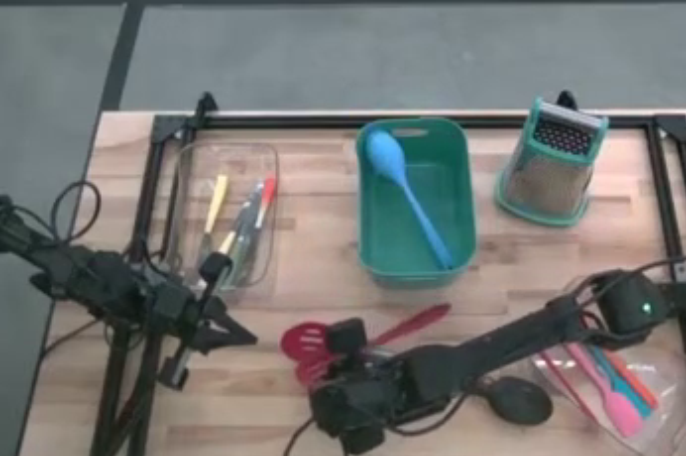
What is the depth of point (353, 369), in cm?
88.8
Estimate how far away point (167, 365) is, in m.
0.80
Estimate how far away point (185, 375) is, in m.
0.85
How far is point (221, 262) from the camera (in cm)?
85.6
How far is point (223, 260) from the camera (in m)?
0.86
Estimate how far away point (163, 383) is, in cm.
79.3
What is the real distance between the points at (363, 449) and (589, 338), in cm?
36.6
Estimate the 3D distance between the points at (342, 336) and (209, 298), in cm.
18.8
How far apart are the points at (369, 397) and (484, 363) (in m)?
0.14
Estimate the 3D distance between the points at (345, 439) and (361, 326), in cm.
15.8
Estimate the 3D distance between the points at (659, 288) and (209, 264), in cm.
59.0
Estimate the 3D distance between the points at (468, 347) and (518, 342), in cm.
6.1
